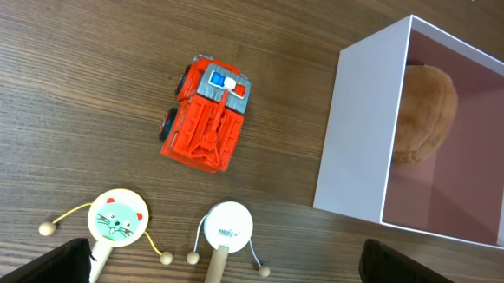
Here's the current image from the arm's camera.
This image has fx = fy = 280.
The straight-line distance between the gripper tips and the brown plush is 28 cm.
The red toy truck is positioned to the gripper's left.
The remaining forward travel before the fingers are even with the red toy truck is 12 cm.
